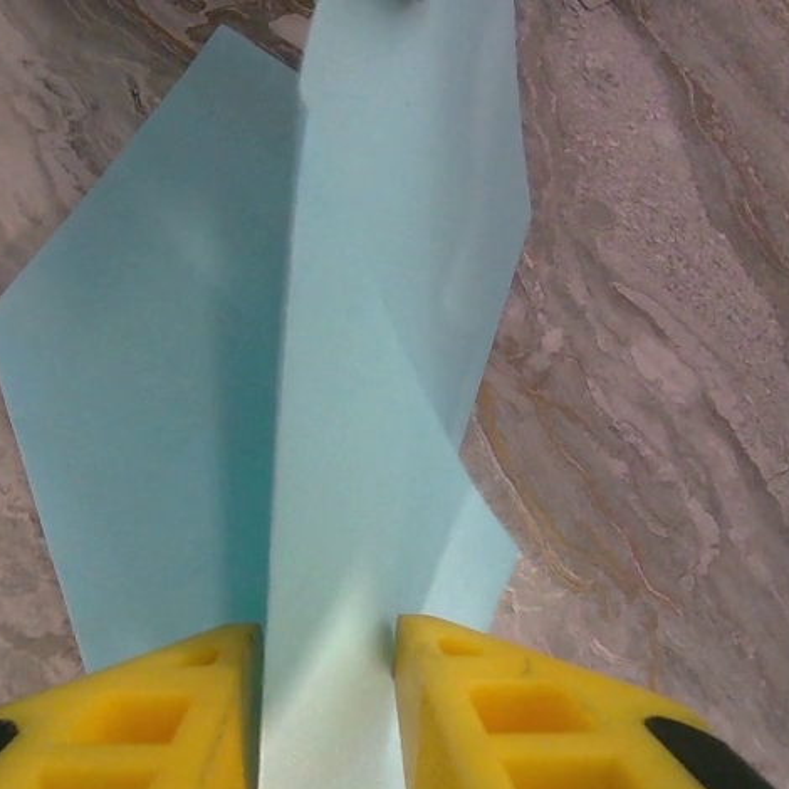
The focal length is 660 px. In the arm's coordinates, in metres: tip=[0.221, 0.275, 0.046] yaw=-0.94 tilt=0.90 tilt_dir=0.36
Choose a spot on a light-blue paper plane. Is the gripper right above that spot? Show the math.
Light-blue paper plane: at (242, 348)
Where the gripper would land: (278, 661)
Gap right in the image ~ -0.010 m
Gap up in the image ~ 0.059 m
Image right, in the arm's axes = (cos(yaw), sin(yaw)) = (cos(-0.94), sin(-0.94)) = (0.590, -0.808)
Image up, in the arm's axes = (-sin(yaw), cos(yaw)) = (0.808, 0.590)
Move = gap right * image right + gap up * image up = -0.010 * (0.590, -0.808) + 0.059 * (0.808, 0.590) = (0.042, 0.043) m
New position = tip + move = (0.221, 0.275) + (0.042, 0.043) = (0.263, 0.318) m
Length of the move = sqrt(0.042**2 + 0.043**2) = 0.060 m
Lined up (within 0.02 m)? 0.060 >= 0.02, so no
